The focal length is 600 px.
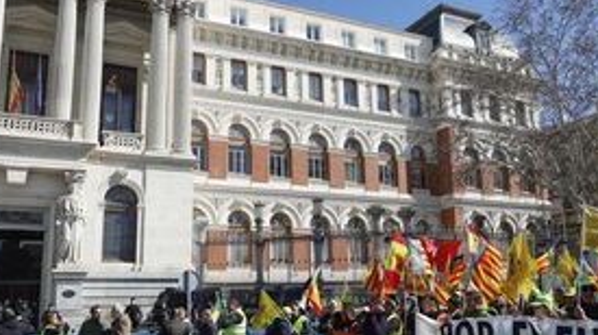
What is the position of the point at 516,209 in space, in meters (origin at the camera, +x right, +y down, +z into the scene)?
(14.59, 2.88, 40.27)

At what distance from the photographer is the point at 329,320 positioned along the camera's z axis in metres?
12.7

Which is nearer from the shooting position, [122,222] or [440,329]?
[440,329]

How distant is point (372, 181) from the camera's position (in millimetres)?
36845

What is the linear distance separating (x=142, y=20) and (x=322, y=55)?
1220 centimetres

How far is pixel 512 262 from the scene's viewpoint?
913 centimetres

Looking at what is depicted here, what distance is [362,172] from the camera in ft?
121

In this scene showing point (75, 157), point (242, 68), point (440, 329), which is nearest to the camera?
point (440, 329)

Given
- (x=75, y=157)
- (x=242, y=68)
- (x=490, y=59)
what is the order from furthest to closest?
(x=242, y=68) > (x=490, y=59) > (x=75, y=157)

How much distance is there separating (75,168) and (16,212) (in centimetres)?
270

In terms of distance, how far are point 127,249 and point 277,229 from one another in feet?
35.1

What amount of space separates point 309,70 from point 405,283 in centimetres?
2603

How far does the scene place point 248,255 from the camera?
103 feet

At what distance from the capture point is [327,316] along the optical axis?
43.6ft

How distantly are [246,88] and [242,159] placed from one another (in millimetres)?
4147

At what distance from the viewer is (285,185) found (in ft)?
112

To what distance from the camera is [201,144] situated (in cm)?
3248

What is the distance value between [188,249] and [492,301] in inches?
657

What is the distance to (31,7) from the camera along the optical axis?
26.1m

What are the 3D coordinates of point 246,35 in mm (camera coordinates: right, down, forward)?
(-2927, -7340, 34224)

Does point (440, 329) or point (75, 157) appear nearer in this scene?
point (440, 329)

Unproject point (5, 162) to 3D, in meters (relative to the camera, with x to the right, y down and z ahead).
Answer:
(-10.59, -0.17, 21.95)

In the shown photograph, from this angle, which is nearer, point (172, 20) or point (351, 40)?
point (172, 20)
